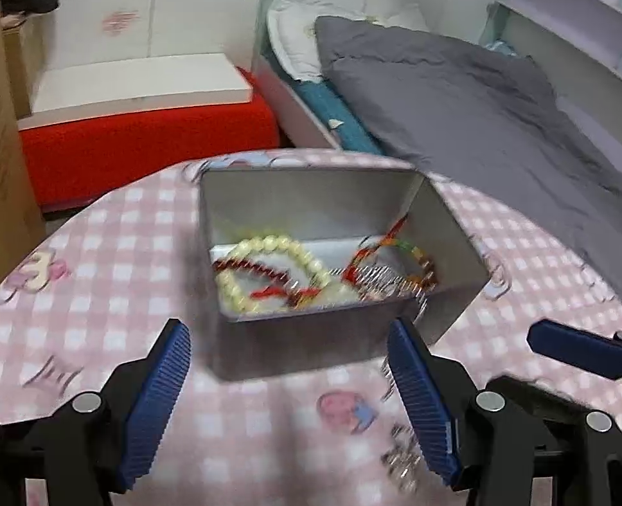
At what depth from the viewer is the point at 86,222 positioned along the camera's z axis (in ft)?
0.78

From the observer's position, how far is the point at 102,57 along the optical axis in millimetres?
1043

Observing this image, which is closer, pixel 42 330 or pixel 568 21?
pixel 42 330

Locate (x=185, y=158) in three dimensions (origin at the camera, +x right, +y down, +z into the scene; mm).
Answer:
(-360, -270, 1082)

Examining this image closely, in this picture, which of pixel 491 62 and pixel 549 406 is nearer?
pixel 549 406

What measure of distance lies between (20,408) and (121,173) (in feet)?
3.26

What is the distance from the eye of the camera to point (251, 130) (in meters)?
1.12

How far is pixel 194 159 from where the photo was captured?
1097 millimetres

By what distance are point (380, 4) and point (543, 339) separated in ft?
4.99

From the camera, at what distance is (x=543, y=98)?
4.366ft

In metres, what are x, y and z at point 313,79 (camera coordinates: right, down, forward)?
(0.012, -0.504, 1.084)

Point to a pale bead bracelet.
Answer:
[267,271]

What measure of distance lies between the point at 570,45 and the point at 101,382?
1.90m

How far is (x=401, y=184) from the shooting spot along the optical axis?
251mm

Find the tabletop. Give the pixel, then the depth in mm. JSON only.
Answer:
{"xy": [93, 277], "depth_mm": 214}

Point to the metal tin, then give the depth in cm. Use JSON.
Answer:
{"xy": [299, 341], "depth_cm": 17.5}

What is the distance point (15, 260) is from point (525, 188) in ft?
3.73

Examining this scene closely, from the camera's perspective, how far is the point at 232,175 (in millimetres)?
207

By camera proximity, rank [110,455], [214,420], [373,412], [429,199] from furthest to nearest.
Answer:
[429,199], [373,412], [214,420], [110,455]

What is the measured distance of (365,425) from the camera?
0.641 ft

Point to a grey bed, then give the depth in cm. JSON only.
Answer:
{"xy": [478, 110], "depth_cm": 103.3}
